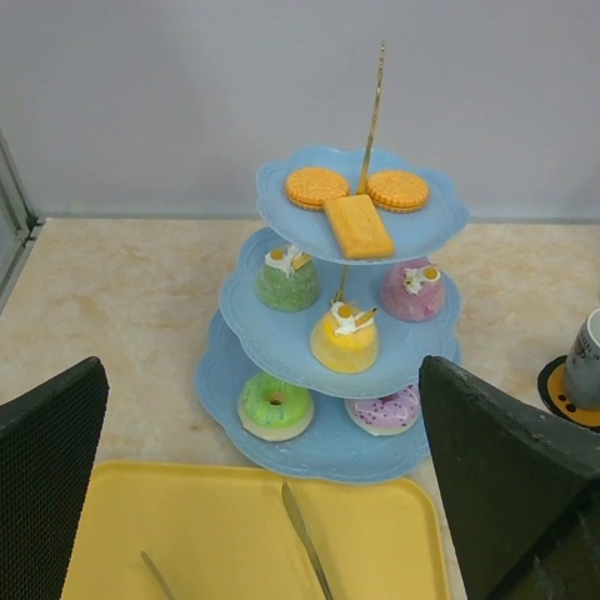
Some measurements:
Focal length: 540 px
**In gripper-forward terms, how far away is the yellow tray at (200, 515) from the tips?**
Looks like 7.1 cm.

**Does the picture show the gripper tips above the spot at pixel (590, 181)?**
No.

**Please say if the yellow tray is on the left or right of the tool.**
From what I can see, left.

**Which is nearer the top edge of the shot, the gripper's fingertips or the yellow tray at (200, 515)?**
The gripper's fingertips are nearer the top of the shot than the yellow tray at (200, 515).

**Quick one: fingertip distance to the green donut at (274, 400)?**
The fingertips are 35.5 cm from the green donut at (274, 400).

